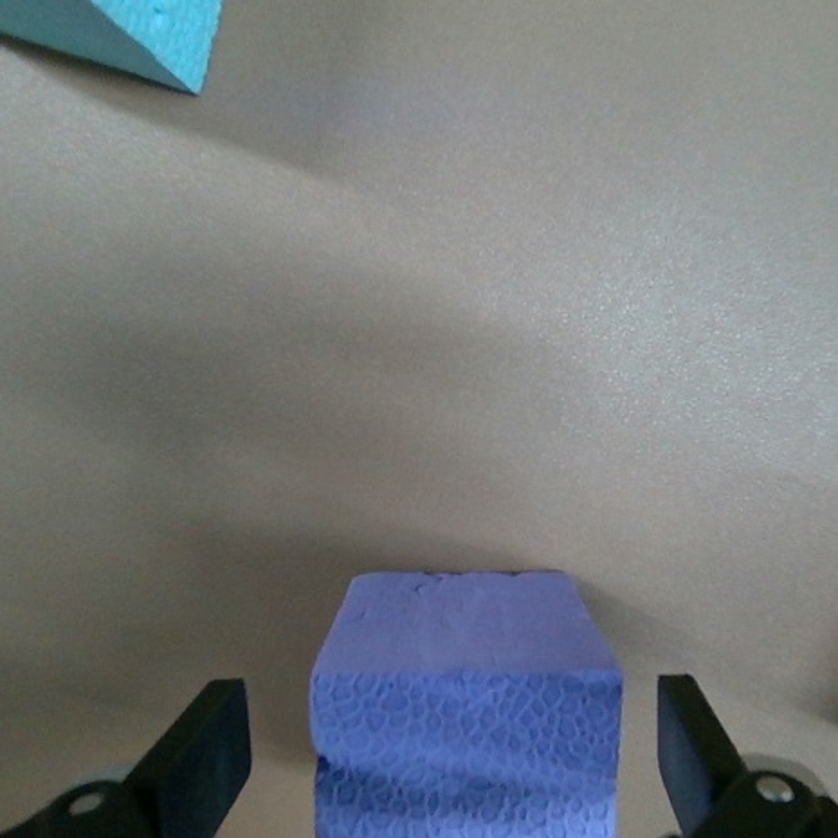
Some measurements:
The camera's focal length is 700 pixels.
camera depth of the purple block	13.3 cm
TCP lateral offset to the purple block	right: 0.5 cm
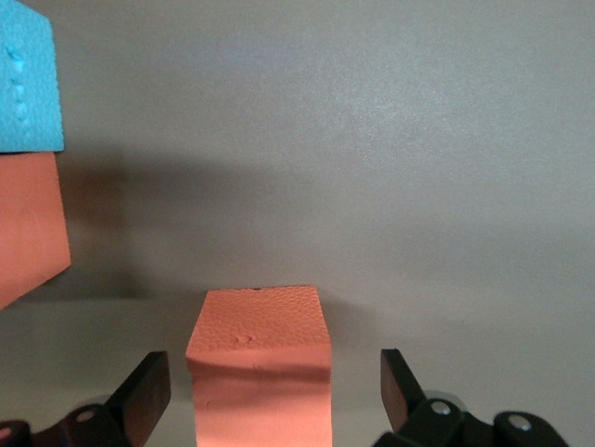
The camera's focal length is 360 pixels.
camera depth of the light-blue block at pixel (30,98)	15.3 cm
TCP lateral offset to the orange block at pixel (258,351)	left: 0.6 cm
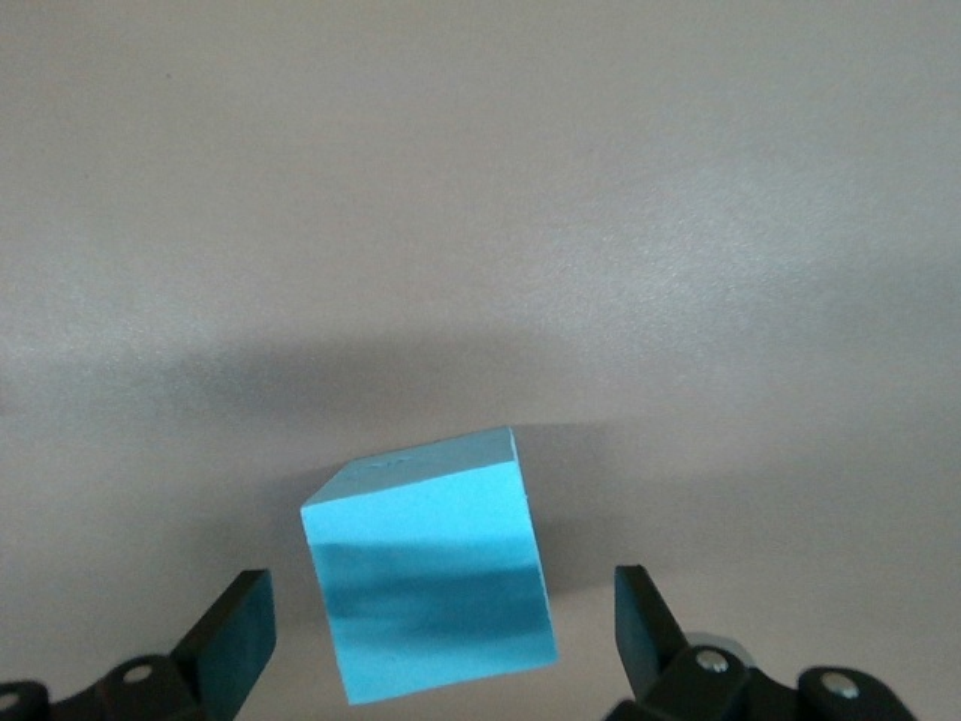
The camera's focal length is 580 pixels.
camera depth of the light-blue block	16.0 cm
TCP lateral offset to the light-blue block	left: 0.6 cm
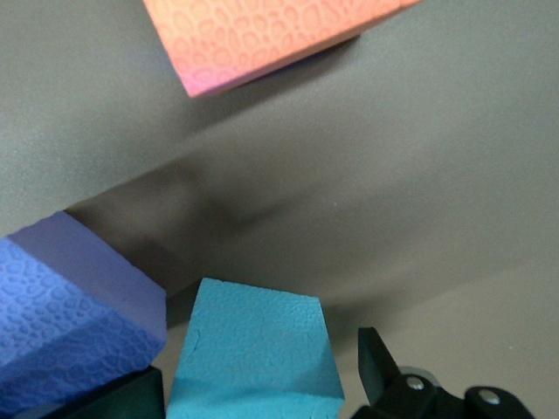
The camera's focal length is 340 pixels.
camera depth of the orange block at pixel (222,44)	7.1 cm
